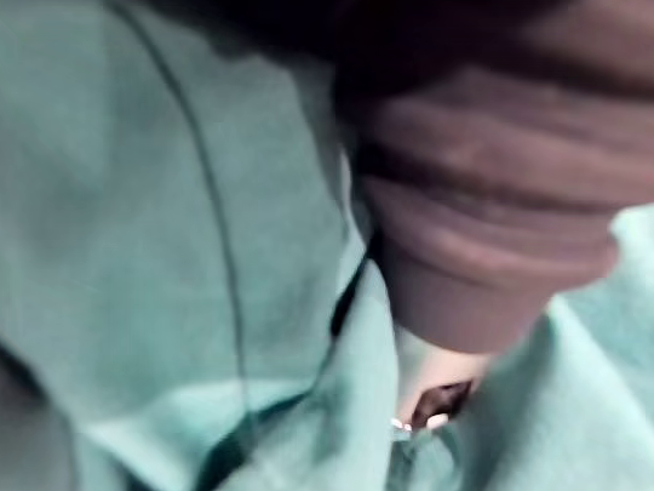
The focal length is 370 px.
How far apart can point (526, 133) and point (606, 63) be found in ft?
0.044

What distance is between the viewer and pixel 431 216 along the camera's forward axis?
2.82 inches

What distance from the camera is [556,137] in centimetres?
6.0

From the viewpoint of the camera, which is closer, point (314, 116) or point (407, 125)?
point (407, 125)

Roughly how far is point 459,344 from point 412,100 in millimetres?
54

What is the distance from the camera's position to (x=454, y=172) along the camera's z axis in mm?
66

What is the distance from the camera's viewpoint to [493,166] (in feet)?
0.207

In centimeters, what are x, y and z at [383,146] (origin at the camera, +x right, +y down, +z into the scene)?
(1.1, -2.0, 7.3)

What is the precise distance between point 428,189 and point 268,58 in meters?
0.049

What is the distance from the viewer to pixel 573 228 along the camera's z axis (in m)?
0.068

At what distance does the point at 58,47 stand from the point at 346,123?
6.6 cm

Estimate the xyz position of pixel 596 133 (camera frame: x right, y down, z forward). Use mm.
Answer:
(44, -18, 59)

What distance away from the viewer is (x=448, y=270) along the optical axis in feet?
0.246

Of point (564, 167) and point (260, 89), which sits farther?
point (260, 89)

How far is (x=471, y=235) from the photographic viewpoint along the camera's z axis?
0.070 m

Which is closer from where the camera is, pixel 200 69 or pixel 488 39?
pixel 488 39

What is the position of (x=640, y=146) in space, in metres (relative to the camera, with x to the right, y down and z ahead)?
(0.052, -0.017, 0.060)

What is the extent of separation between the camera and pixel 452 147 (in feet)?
0.219

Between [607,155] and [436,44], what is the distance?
0.034 m

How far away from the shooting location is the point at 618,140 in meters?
0.059
